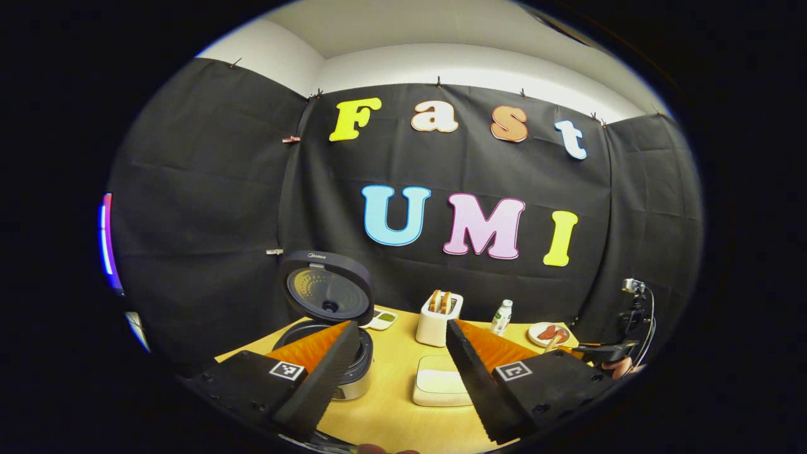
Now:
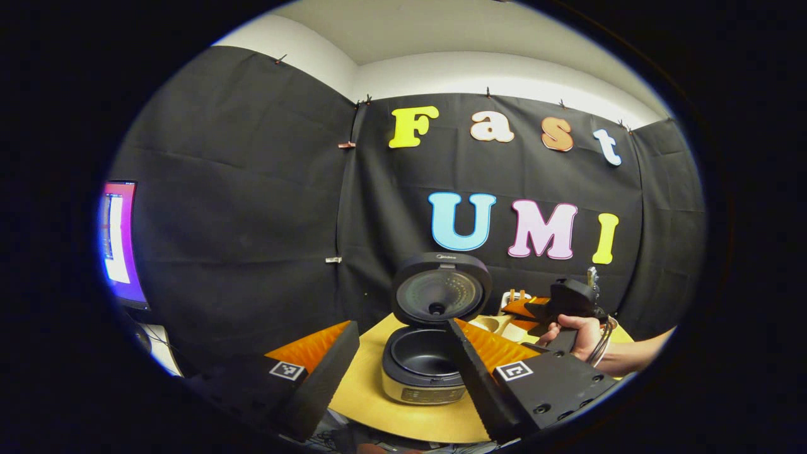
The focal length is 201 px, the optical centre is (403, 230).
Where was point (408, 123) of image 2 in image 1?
[350, 116]
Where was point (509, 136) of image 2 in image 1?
[453, 126]
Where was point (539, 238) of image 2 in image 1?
[479, 235]
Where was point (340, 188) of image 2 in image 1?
[282, 182]
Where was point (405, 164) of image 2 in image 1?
[343, 157]
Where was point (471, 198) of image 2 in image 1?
[405, 191]
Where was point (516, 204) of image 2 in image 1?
[452, 198]
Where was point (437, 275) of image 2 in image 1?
[315, 273]
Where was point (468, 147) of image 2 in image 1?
[406, 138]
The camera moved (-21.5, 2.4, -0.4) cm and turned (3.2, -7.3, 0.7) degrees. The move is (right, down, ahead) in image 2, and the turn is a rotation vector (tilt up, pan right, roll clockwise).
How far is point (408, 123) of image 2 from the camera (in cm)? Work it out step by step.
Match in image 1: (350, 116)
Lens distortion: too large to triangulate
Depth ≈ 104.8 cm
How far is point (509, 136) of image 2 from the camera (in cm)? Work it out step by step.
Match in image 1: (453, 126)
Lens distortion: too large to triangulate
Depth ≈ 86.6 cm
